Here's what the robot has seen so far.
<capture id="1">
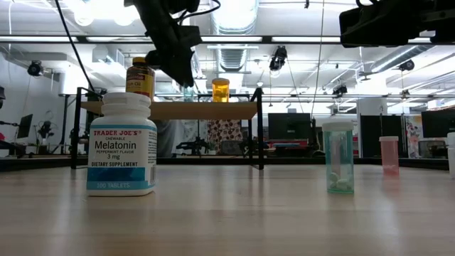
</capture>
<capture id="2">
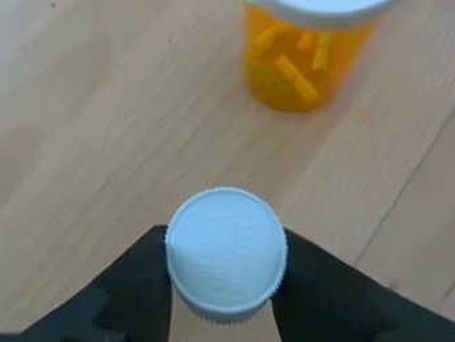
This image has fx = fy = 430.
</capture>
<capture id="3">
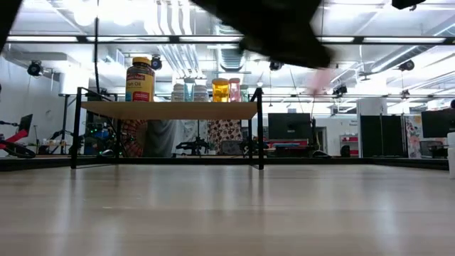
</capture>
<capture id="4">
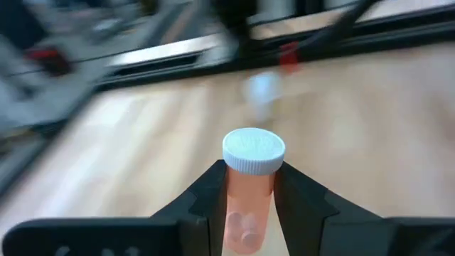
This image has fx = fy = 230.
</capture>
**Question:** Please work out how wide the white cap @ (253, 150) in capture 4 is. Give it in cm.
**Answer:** 2.5

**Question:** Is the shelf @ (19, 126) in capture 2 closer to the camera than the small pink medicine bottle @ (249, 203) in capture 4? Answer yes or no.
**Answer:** No

